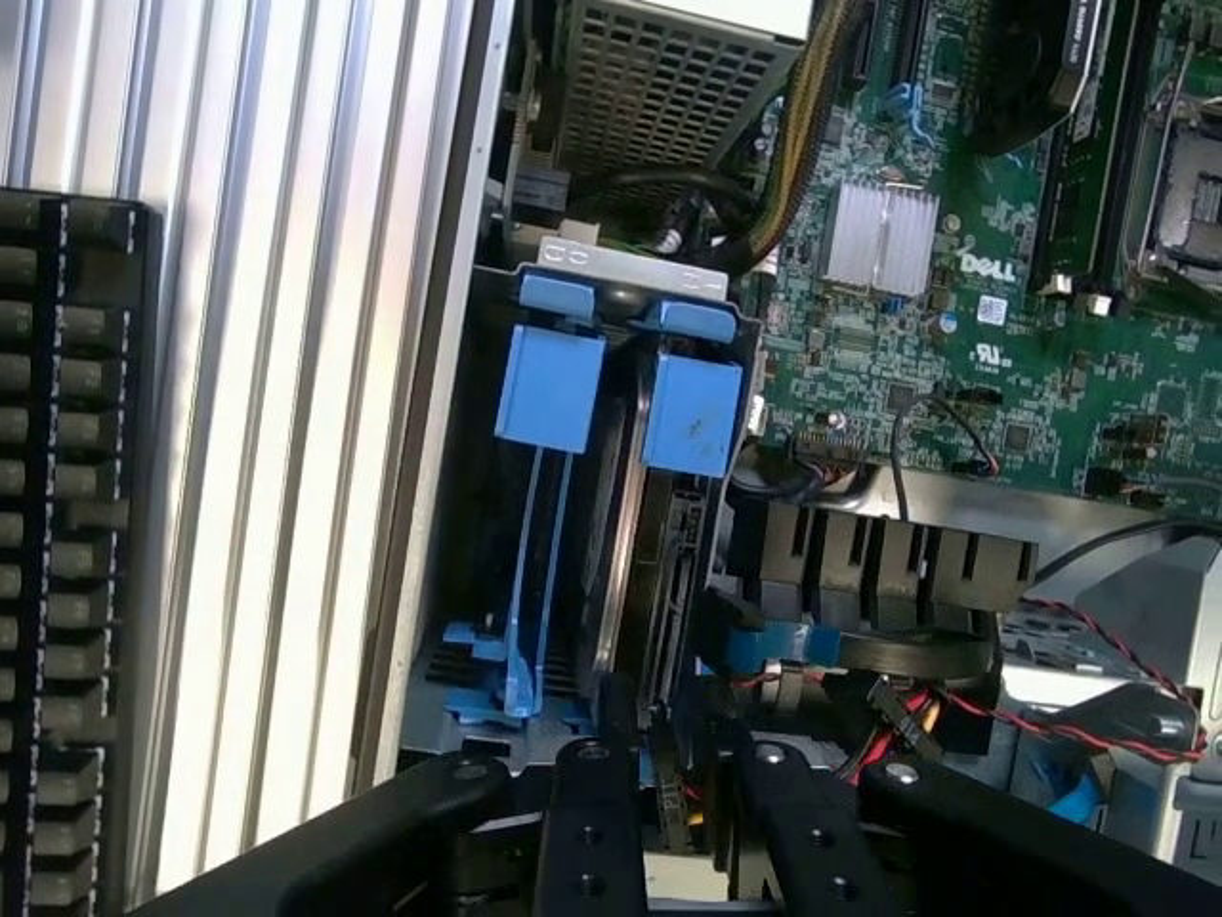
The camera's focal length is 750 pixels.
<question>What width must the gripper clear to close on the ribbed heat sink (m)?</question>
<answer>Around 0.045 m across.</answer>
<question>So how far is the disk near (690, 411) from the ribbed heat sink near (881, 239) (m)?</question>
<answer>roughly 0.186 m</answer>
